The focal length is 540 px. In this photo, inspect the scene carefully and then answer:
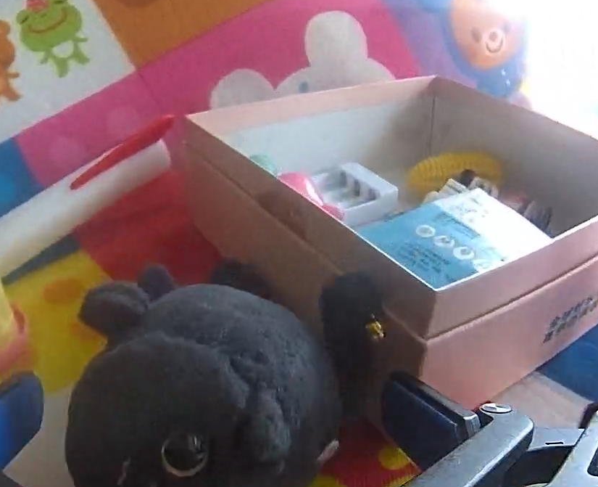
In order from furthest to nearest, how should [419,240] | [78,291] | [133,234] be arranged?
[133,234], [78,291], [419,240]

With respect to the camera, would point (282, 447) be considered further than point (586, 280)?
No

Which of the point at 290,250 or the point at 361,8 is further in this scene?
the point at 361,8

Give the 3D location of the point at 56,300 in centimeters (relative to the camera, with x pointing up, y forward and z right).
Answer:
(-3.0, 26.0, -12.5)

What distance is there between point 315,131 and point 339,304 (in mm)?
207

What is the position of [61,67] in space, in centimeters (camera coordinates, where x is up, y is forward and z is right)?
(12.3, 33.4, -16.1)

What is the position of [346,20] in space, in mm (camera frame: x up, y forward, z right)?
(169, 390, 40)

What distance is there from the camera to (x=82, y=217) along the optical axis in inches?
11.20

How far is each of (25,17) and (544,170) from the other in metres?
0.363

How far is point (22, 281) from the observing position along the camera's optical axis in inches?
10.58

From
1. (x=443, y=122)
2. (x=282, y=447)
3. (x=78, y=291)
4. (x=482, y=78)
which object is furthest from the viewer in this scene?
(x=482, y=78)

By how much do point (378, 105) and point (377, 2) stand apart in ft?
0.336

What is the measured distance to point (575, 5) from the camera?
48.5cm

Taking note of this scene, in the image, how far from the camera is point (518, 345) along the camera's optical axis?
191 mm

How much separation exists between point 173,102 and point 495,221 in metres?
0.231

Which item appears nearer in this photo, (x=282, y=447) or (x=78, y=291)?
(x=282, y=447)

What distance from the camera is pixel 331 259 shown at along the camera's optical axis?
190 mm

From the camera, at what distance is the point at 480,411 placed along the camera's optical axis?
0.103 metres

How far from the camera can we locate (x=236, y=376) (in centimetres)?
11.7

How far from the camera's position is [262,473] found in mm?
115

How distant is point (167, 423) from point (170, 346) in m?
0.017

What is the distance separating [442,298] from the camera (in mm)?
150

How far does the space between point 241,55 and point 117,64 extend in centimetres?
8.8
